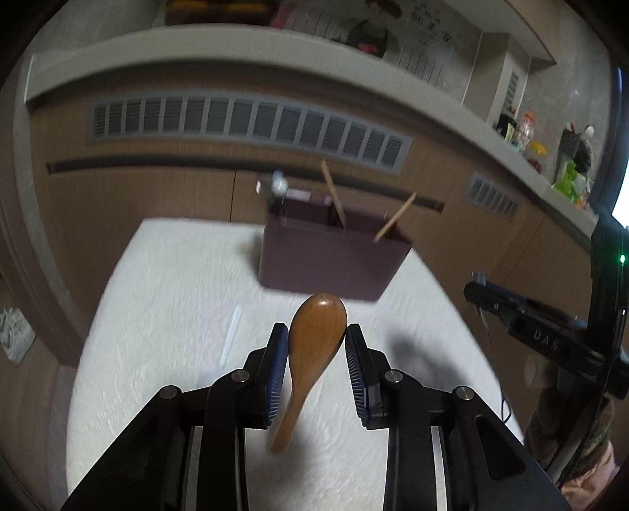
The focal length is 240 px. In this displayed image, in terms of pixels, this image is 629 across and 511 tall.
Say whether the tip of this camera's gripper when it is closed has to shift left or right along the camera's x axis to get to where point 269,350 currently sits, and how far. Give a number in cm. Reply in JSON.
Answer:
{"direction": "left", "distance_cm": 1.9}

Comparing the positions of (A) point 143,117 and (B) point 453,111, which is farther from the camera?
(B) point 453,111

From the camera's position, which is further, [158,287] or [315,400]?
[158,287]

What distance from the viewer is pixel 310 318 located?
0.393 feet

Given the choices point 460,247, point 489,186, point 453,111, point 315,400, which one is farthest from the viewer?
point 460,247

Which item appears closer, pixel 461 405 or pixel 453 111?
pixel 461 405

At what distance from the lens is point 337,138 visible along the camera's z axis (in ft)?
1.174

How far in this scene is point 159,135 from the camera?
0.930 ft

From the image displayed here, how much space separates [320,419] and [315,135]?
0.386 metres

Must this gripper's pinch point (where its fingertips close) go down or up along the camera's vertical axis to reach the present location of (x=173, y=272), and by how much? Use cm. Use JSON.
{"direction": "up", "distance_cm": 2.5}

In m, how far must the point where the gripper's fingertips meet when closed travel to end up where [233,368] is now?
0.135

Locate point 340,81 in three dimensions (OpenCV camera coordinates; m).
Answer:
(0.037, -0.277, 0.284)

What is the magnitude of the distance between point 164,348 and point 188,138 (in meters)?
0.306

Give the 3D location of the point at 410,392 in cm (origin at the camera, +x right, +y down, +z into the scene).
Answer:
(3.1, 4.2, 6.7)

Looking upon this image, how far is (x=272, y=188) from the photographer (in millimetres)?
272

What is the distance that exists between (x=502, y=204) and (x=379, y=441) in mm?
667

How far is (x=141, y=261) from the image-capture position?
0.914ft

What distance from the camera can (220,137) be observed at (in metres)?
0.318

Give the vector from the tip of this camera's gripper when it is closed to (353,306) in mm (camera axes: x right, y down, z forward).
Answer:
(53, 22, 203)

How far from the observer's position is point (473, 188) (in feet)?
1.534

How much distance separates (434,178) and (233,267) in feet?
1.382

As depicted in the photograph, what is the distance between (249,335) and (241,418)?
0.649ft

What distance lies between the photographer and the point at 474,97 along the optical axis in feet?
2.381

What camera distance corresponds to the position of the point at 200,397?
0.069 metres

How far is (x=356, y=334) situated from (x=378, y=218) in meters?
0.265

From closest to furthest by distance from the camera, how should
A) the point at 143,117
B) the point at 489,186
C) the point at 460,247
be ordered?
the point at 143,117
the point at 489,186
the point at 460,247

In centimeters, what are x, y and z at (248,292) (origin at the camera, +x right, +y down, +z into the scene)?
(-8.6, 3.4, 30.0)
